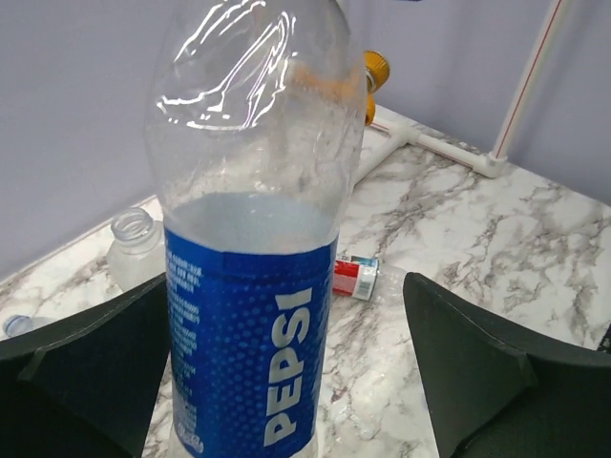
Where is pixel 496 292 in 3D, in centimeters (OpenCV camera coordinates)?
(28.1, 8.8, 55.6)

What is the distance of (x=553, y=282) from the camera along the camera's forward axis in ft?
1.853

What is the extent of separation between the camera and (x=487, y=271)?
0.581 metres

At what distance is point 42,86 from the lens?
512 mm

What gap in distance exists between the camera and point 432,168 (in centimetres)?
75.1

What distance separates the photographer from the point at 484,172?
72.2cm

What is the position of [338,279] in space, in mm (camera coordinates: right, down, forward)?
(41, 63, 521)

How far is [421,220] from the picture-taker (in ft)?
2.156

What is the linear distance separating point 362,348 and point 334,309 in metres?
0.070

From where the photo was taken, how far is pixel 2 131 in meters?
0.505

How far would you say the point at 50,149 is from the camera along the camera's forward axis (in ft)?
1.836

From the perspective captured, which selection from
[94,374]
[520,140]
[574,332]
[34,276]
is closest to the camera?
[94,374]

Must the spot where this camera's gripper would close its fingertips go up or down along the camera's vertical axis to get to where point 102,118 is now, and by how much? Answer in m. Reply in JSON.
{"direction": "up", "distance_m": 0.202}

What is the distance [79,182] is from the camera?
618mm

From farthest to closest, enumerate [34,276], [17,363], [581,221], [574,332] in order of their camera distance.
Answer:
[581,221]
[34,276]
[574,332]
[17,363]

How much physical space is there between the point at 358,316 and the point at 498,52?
569 mm

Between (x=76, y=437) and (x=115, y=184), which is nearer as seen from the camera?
(x=76, y=437)

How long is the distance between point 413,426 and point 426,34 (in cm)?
73.9

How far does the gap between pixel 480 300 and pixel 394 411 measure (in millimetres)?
214

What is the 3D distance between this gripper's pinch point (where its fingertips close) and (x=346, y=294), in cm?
40.3

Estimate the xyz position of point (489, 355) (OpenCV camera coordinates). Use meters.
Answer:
(0.039, 0.026, 0.080)

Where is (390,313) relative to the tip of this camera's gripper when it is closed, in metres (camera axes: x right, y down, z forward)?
(0.125, 0.096, 0.389)

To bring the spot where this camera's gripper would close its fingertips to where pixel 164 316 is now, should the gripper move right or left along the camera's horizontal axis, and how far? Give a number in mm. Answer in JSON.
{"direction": "left", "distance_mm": 44}

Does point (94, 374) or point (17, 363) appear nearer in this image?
point (17, 363)

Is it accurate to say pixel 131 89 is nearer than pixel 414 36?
Yes

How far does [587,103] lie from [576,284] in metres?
0.329

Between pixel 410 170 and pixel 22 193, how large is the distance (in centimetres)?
66.8
